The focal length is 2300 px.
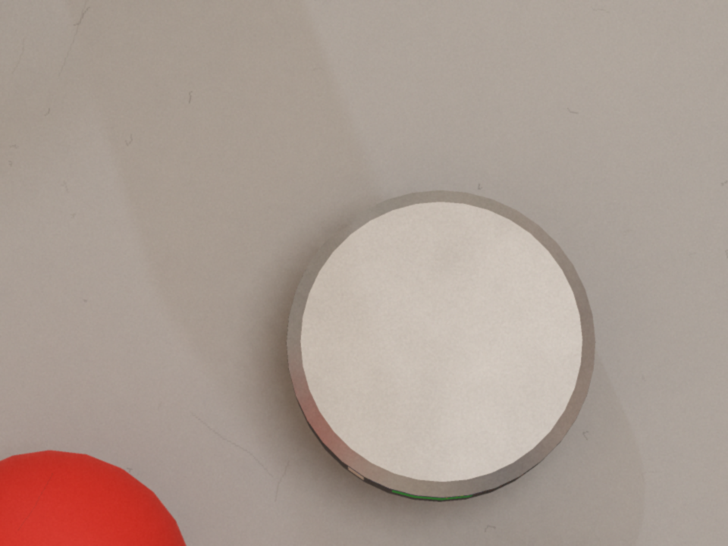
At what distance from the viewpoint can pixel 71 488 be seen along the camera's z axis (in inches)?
23.56

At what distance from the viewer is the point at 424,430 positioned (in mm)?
626

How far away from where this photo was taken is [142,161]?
0.673 meters

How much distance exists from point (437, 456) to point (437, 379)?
0.021 meters

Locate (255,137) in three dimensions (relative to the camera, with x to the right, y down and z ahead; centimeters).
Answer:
(-3.2, -4.0, 67.3)

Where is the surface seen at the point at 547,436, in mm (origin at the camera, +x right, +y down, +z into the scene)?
(50, 44, 626)

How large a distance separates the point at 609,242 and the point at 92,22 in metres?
0.165

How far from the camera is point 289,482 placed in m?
0.659

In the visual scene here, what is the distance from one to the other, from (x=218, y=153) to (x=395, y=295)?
0.078 meters

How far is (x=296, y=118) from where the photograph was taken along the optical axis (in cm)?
67.4

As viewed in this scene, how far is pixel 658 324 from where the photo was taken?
66.5 centimetres

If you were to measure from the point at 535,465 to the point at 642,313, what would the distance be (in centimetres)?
5.6

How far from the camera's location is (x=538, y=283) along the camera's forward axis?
63.2cm

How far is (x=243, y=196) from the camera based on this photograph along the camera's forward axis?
0.671 meters

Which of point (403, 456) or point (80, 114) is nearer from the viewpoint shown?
point (403, 456)

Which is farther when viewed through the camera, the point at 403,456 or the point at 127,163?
the point at 127,163

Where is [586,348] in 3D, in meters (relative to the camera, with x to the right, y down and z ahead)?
(0.061, 0.021, 0.631)

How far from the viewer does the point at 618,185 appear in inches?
26.43

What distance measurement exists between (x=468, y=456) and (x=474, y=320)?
0.123 feet

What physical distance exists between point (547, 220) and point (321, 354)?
0.085 m
